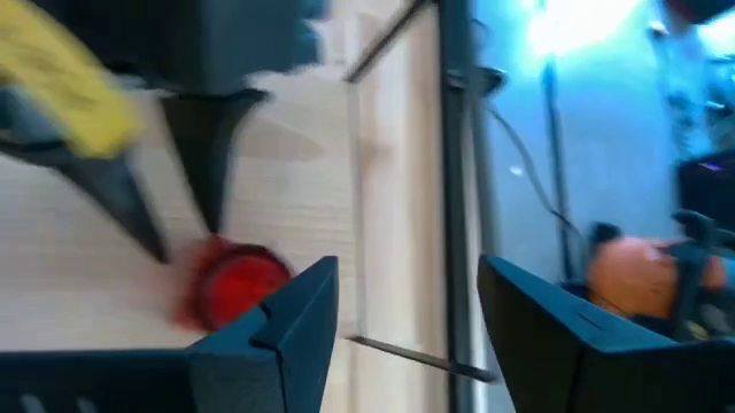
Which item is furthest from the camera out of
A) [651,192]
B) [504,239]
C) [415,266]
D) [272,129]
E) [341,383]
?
[651,192]

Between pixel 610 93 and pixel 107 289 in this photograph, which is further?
pixel 610 93

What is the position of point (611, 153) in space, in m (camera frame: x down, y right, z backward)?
(-0.302, 1.316, -2.066)

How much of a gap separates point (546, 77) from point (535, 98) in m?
0.18

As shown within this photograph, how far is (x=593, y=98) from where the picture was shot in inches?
82.77

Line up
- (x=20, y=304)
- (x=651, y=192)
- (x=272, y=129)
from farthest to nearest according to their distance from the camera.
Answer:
(x=651, y=192) → (x=272, y=129) → (x=20, y=304)

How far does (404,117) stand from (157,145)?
22.9 centimetres

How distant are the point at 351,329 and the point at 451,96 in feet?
0.86

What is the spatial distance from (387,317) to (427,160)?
0.526 feet

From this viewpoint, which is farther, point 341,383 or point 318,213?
point 341,383

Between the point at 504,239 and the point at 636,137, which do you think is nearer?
the point at 504,239

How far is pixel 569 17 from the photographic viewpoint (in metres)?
2.17

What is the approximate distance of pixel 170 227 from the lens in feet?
0.75

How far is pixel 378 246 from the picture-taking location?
0.34m

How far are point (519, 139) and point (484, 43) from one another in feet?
1.62

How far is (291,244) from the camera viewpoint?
26.0cm

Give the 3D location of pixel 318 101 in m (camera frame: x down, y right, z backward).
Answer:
(-0.082, -0.043, -0.290)

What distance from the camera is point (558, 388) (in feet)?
0.22

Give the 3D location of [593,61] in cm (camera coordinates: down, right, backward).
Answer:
(-86.0, 128.5, -218.6)

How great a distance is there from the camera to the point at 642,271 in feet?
4.75

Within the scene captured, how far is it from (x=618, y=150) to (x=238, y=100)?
2431 millimetres

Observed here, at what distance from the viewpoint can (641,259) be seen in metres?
1.49

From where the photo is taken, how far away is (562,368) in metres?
0.07
